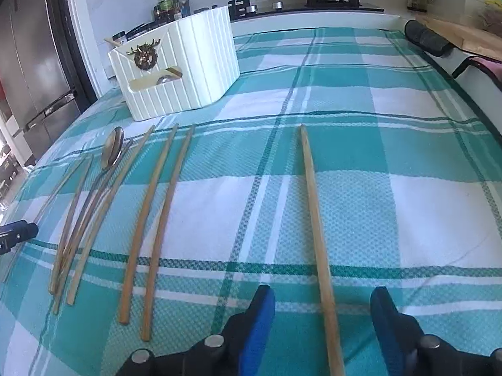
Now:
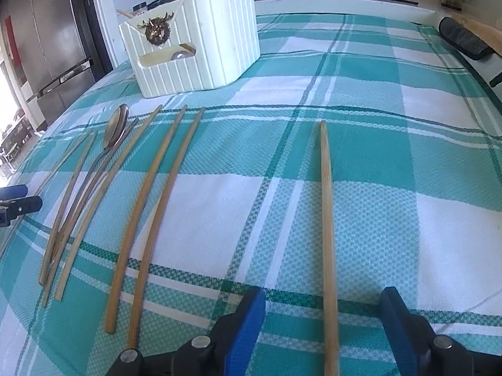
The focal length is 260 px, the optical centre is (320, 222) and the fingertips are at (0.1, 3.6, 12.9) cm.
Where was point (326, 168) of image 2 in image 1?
[308, 163]
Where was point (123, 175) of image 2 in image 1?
[126, 188]
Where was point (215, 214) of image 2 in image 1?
[214, 210]
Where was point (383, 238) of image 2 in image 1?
[364, 213]
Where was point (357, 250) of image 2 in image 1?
[342, 224]
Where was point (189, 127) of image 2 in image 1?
[182, 142]
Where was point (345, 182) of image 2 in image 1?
[326, 171]
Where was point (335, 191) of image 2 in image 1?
[318, 180]
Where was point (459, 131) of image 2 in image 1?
[425, 120]
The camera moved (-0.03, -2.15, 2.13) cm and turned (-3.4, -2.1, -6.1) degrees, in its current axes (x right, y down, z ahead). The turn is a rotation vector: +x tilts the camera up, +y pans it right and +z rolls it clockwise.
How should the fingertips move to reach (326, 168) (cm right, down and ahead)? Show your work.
Same point in image 1: (308, 163)
Lens distortion: small
With the camera's turn undone = (308, 163) rotated by (3.4, 2.1, 6.1) degrees = (325, 146)
Disparity in y = 146 − 168 = -22 px
Pixels from centre = 146 − 222 = -76 px
Depth = (focal length × move down − pixels from centre × move ahead) / disparity = (260 × (-2.15) − (-76) × 2.13) / (-22) = (-559 − (-161.88)) / (-22) = -397.12 / (-22) = 18.1 cm
Right of the camera = (x − centre x) × depth / focal length = (326 − 320) × 18.1 / 260 = 0.4 cm
Down from the camera = (y − centre y) × depth / focal length = (168 − 222) × 18.1 / 260 = -3.8 cm
From the fingertips = (right, down, depth) − fingertips = (0.4, -3.8, 18.1) − (0.1, 3.6, 12.9) = (0.3, -7.4, 5.2) cm
If I closed now, would that point be between the fingertips? no
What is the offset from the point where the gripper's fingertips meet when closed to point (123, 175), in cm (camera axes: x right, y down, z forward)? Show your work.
Same point in image 1: (126, 188)
Lens distortion: too large to triangulate
Estimated depth ≈ 17.9 cm
Right of the camera ≈ -17.6 cm
Down from the camera ≈ -4.3 cm
From the fingertips = (right, down, depth) − fingertips = (-17.6, -4.3, 17.9) − (0.1, 3.6, 12.9) = (-17.7, -7.9, 5.0) cm
If I closed now, would that point be between the fingertips? no
